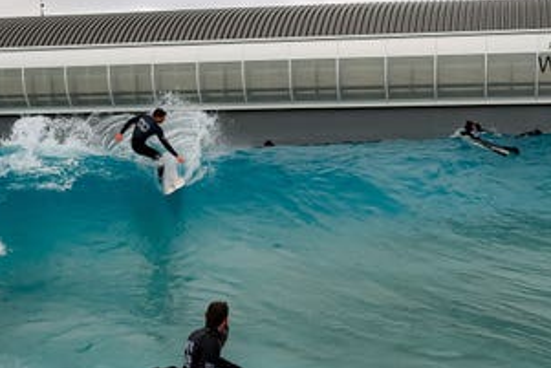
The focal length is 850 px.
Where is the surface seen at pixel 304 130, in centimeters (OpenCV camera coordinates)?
(80, -146, 2385)

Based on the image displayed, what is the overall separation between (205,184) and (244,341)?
7.02m

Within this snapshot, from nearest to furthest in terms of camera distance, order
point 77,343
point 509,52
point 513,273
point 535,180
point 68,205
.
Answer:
point 77,343
point 513,273
point 68,205
point 535,180
point 509,52

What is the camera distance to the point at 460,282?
36.3 feet

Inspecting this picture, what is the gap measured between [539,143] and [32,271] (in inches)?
545

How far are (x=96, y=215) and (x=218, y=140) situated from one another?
974 centimetres

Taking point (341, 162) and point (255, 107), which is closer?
point (341, 162)

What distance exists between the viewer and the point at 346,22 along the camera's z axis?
2385 cm

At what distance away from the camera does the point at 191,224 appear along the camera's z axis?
1410 centimetres

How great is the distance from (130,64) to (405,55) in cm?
756

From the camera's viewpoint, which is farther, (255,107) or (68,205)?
(255,107)

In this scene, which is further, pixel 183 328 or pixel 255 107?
pixel 255 107

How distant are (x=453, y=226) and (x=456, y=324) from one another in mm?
4878

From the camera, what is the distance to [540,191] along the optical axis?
16721 mm

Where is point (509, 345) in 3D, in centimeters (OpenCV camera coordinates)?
(239, 165, 873)

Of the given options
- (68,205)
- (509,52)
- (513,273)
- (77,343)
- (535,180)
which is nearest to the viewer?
(77,343)

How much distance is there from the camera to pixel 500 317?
962 cm

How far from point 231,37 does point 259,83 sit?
1521 millimetres

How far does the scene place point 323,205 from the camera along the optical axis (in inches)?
598

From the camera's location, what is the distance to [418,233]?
13662mm

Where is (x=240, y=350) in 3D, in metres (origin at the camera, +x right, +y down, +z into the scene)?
(-0.36, 1.75, 8.78)

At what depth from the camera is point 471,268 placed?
11.8 metres

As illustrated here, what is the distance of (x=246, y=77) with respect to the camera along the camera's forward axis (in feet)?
77.5
